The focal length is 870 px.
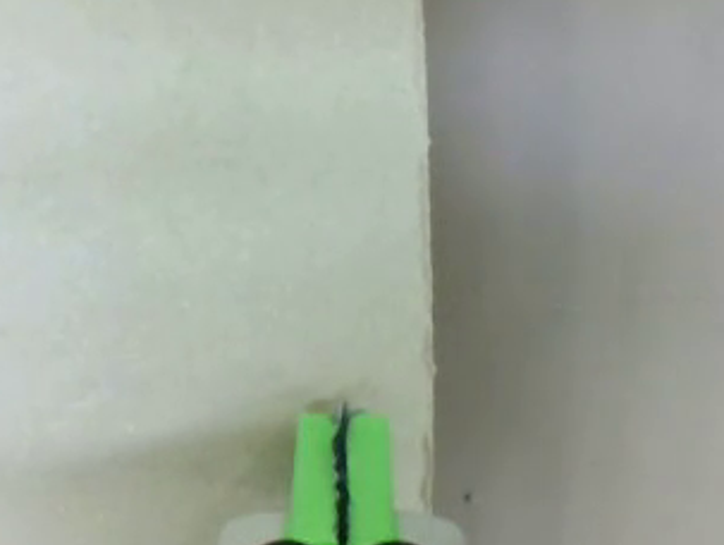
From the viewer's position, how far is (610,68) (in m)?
0.207

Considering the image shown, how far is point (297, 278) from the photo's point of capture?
13.6 centimetres

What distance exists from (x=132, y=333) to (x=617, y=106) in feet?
0.452

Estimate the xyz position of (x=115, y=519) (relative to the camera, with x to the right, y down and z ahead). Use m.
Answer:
(-0.043, 0.044, 0.142)

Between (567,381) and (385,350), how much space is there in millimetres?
102

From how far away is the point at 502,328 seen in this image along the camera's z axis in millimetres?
225

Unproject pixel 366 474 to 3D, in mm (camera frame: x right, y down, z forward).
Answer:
(1, 30, 124)

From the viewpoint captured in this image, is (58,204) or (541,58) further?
(541,58)

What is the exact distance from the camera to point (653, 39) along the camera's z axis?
20.5cm

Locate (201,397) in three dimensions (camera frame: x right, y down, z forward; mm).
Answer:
(-26, 21, 139)

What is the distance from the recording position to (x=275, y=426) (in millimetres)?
142

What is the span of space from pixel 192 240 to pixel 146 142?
0.056 feet

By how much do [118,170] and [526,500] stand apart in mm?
160

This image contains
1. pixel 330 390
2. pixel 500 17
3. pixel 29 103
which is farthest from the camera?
pixel 500 17

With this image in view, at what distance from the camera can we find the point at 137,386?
136mm

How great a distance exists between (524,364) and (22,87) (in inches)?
5.99

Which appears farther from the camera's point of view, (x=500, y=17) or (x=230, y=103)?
(x=500, y=17)

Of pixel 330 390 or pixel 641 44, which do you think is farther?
pixel 641 44

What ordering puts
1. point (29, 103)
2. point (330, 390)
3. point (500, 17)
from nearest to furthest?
point (29, 103)
point (330, 390)
point (500, 17)

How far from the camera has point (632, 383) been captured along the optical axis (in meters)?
0.227

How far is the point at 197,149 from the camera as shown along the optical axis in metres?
0.128

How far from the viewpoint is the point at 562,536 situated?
0.239 meters

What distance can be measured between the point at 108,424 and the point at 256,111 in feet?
0.188
